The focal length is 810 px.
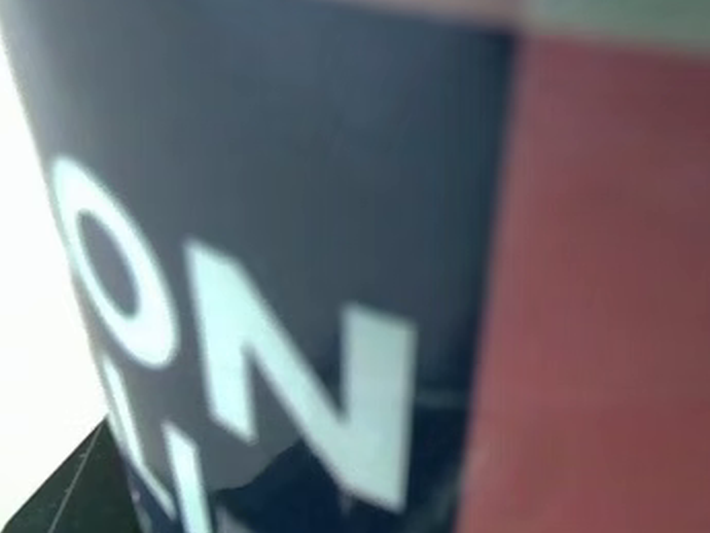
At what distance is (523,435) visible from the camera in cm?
4.4

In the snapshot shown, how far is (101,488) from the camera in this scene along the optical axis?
73 mm

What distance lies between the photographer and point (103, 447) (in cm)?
7.8

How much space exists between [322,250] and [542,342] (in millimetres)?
13

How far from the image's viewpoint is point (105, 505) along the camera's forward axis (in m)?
0.07

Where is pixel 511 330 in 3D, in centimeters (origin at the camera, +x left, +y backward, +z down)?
(-0.8, -4.2, 0.3)

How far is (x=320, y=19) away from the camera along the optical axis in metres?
0.04

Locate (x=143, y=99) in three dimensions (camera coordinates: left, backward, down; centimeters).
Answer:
(1.1, -4.5, -0.9)

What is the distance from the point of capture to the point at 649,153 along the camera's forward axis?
3.9cm

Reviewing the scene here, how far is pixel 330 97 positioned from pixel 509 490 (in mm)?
24

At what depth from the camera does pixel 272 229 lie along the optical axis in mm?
44

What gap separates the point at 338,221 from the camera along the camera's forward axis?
43mm

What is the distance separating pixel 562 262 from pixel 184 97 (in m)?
0.02

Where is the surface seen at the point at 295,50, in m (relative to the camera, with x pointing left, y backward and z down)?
(0.003, -0.040, -0.011)

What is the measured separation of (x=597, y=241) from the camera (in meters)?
0.04
